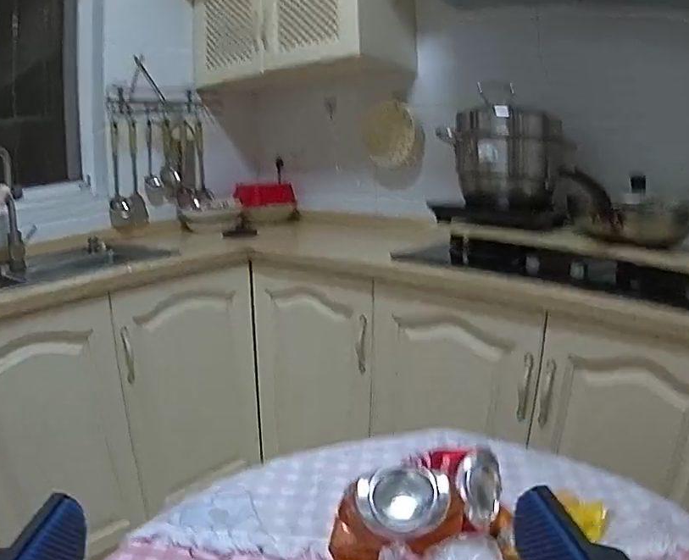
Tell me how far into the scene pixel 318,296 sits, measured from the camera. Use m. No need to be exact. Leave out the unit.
1.29
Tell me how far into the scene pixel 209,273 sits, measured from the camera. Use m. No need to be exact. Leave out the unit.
1.32
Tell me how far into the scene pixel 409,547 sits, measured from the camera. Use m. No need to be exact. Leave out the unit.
0.31
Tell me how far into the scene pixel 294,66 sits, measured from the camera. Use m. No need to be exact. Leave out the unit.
1.54
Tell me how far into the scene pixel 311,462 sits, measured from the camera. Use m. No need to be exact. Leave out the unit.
0.52
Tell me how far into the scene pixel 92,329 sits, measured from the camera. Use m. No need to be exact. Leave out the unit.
1.06
